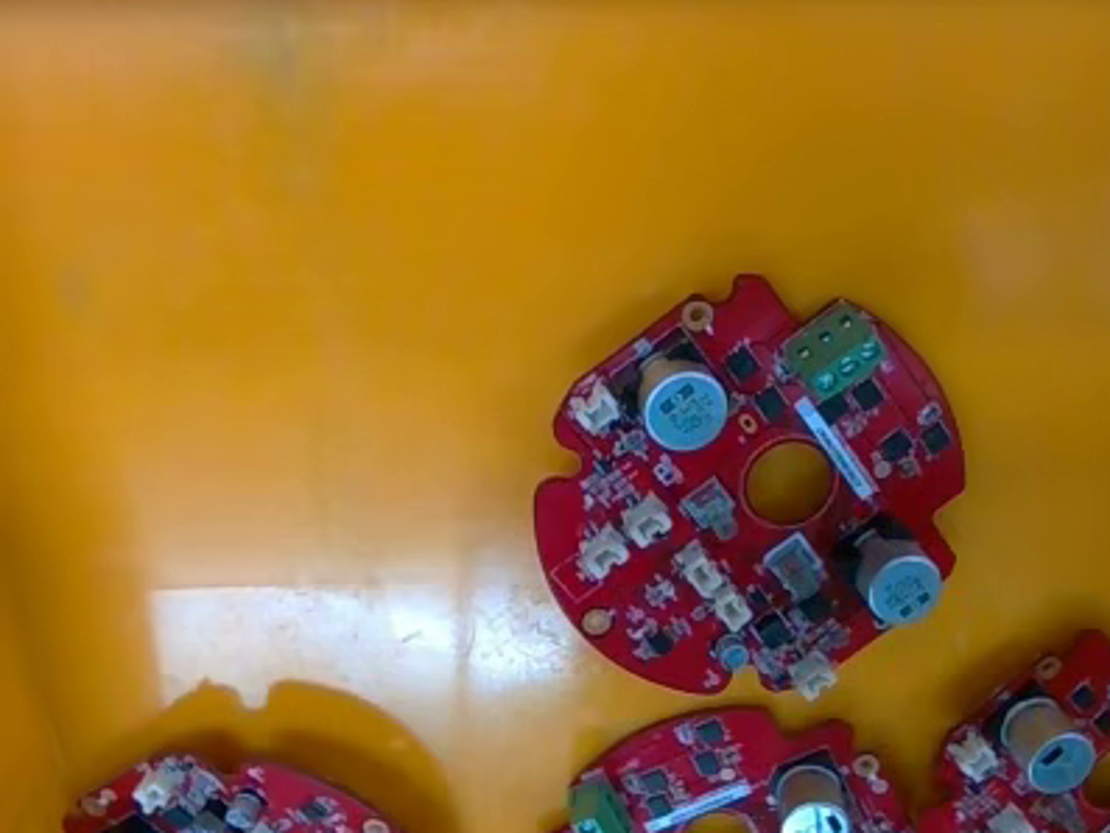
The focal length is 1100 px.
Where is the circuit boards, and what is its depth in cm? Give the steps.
Pixel: (747, 484)
Opposite edges: (580, 629), (922, 363)
Size in pixels = √((922 − 580)² + (629 − 363)²) = 433 px
Physical size ≈ 9.0 cm
Depth = focal length × physical size ÷ size in pixels = 1100 × 9.0 ÷ 433 = 22.9 cm
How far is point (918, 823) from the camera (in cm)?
26.9
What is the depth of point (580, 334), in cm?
22.0
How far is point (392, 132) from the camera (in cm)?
20.1
